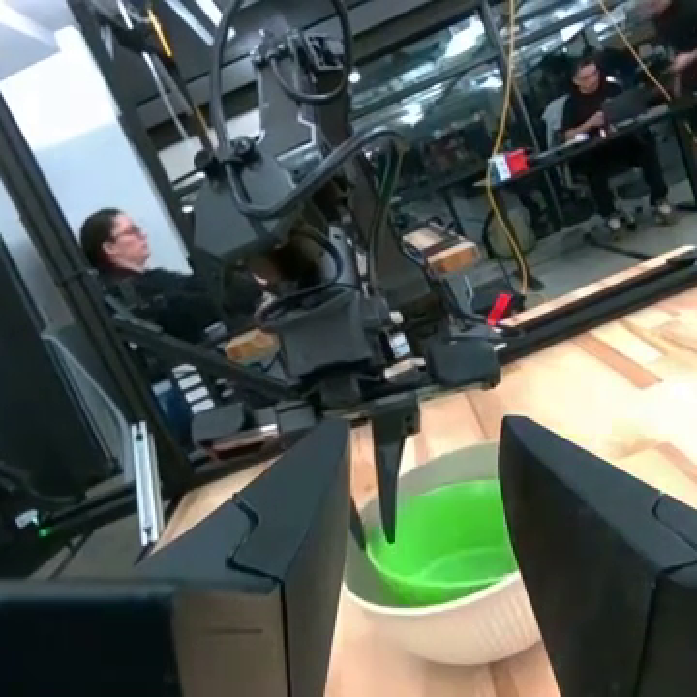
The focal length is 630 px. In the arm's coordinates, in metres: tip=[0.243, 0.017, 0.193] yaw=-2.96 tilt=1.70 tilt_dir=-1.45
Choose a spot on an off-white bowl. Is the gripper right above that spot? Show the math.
Off-white bowl: at (477, 630)
Spot straight below the gripper: below the picture
Error right in the picture ≈ -0.028 m
Error up in the picture ≈ 0.148 m
Picture right, in the arm's axes = (cos(yaw), sin(yaw)) = (cos(-2.96), sin(-2.96)) = (-0.984, -0.181)
Picture up, in the arm's axes = (-sin(yaw), cos(yaw)) = (0.181, -0.984)
Move = error right × picture right + error up × picture up = -0.028 × (-0.984, -0.181) + 0.148 × (0.181, -0.984) = (0.054, -0.141) m
Goal = tip + move = (0.243, 0.017) + (0.054, -0.141) = (0.297, -0.124) m
Distance to move = √(0.054² + (-0.141)²) = 0.151 m
Lined up (within 0.02 m)? 0.151 ≥ 0.02, so no
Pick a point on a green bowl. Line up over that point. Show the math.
Green bowl: at (446, 560)
Spot straight below the gripper: below the picture
Error right in the picture ≈ -0.043 m
Error up in the picture ≈ 0.265 m
Picture right, in the arm's axes = (cos(yaw), sin(yaw)) = (cos(-2.96), sin(-2.96)) = (-0.984, -0.181)
Picture up, in the arm's axes = (-sin(yaw), cos(yaw)) = (0.181, -0.984)
Move = error right × picture right + error up × picture up = -0.043 × (-0.984, -0.181) + 0.265 × (0.181, -0.984) = (0.090, -0.253) m
Goal = tip + move = (0.243, 0.017) + (0.090, -0.253) = (0.333, -0.236) m
Distance to move = √(0.090² + (-0.253)²) = 0.269 m
Lined up before moving (within 0.02 m)? 0.269 ≥ 0.02, so no
